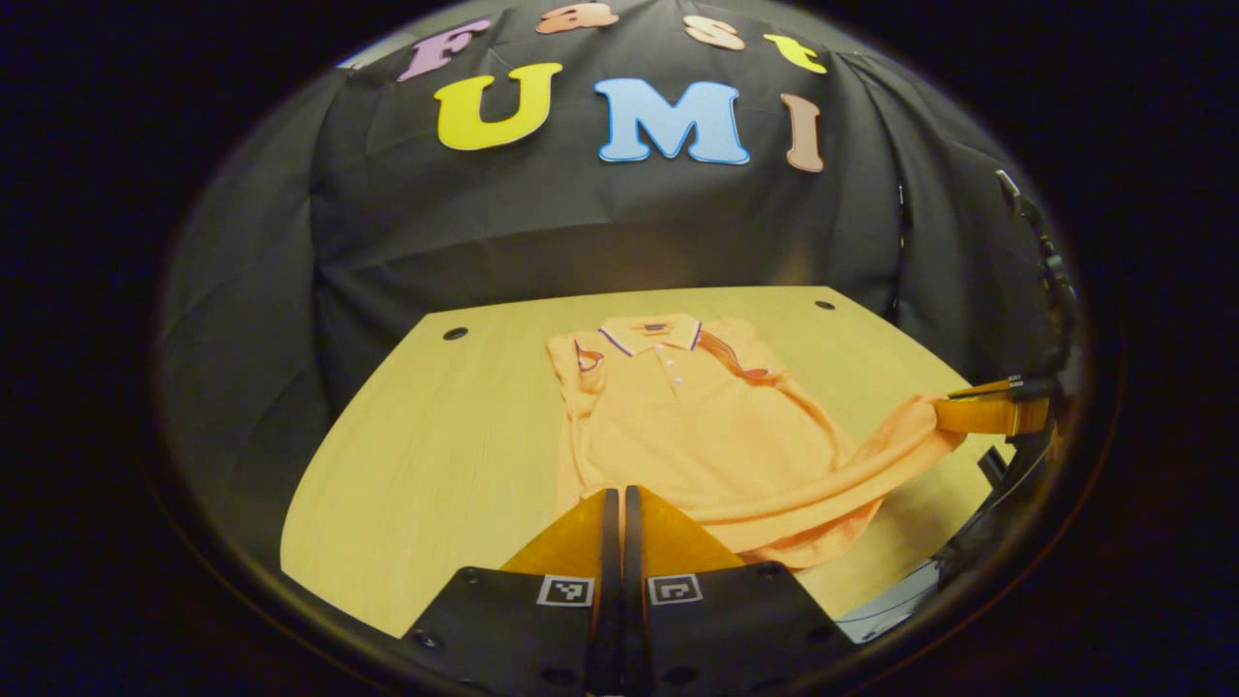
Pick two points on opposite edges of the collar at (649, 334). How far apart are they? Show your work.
Actual size ≈ 16.0 cm
Endpoints: (606, 337), (700, 331)
Size in the image = √((700 - 606)² + (337 - 331)²) = 94 px
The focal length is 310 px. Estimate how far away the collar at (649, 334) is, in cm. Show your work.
Depth = focal length · actual size / size in the image = 310 · 16.0 / 94 = 52.8 cm
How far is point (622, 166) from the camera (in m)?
0.584
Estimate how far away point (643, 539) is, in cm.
9.4
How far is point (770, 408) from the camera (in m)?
0.349
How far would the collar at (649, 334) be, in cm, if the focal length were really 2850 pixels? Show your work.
Depth = focal length · actual size / size in the image = 2850 · 16.0 / 94 = 485.1 cm
